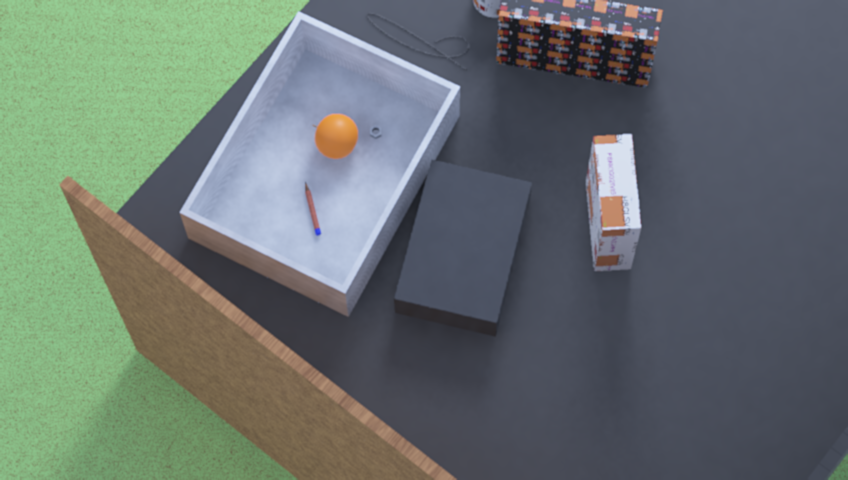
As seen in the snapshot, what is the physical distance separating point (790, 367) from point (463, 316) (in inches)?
21.11

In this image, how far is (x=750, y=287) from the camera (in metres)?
3.425

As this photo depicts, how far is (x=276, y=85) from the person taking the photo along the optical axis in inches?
138.16

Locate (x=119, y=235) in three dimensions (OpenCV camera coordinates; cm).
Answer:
(-47.0, -0.7, 323.2)

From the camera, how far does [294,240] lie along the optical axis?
3.457 meters

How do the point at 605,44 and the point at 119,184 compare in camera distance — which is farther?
the point at 119,184

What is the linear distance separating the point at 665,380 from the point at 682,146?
41.0cm

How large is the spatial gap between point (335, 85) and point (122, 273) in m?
0.479

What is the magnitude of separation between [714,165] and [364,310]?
0.635 meters

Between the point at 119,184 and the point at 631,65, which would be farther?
the point at 119,184

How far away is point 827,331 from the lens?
3.398 metres

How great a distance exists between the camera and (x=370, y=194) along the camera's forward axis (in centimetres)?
348.4

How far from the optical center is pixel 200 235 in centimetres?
341.2

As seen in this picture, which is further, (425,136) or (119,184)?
(119,184)

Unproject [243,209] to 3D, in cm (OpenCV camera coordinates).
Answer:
(-30.0, -5.1, 347.7)

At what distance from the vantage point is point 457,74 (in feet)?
11.683

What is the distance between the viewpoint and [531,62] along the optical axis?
11.607ft
